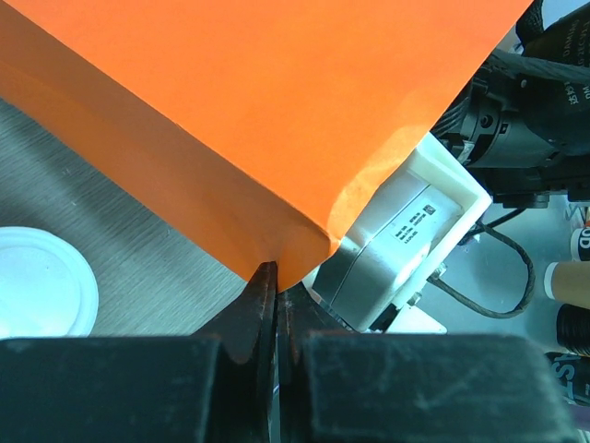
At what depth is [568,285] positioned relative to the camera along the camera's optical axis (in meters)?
0.644

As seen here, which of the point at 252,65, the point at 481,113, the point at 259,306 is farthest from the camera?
the point at 481,113

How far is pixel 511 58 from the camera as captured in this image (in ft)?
0.579

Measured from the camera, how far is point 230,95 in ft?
0.387

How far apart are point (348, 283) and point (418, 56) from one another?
0.073 metres

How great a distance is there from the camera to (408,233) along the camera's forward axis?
0.121 metres

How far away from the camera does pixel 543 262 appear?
674 mm

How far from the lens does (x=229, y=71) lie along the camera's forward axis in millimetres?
120

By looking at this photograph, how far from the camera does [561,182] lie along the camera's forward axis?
0.219m

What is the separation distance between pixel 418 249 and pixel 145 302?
248mm

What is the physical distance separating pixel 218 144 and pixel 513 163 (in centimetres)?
15.8

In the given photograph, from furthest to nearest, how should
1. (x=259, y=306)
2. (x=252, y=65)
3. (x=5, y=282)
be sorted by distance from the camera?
(x=5, y=282)
(x=252, y=65)
(x=259, y=306)

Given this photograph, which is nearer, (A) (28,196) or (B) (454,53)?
(B) (454,53)

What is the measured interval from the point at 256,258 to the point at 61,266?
0.159 m

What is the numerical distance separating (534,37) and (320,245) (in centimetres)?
16.2

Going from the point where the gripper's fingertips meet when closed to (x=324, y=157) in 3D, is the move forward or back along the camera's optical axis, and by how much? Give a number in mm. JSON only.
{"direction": "back", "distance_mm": 38}

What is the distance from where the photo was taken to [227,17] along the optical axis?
12.4 cm

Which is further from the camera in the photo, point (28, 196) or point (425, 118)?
point (28, 196)

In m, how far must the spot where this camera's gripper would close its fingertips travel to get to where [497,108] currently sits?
0.124

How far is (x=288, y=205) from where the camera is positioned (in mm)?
108

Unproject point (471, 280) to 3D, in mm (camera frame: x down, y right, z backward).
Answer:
(81, 243, -556)

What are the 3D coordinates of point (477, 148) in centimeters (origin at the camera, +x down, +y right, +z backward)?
(-3.5, 8.6, -19.0)

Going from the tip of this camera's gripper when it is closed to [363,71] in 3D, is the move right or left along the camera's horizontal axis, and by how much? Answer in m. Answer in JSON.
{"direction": "right", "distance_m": 0.028}

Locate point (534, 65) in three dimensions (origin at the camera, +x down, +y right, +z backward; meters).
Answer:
(-0.063, 0.098, -0.165)

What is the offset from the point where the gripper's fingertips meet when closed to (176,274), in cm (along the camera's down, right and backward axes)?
(2.4, -8.9, -17.1)

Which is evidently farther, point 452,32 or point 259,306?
point 452,32
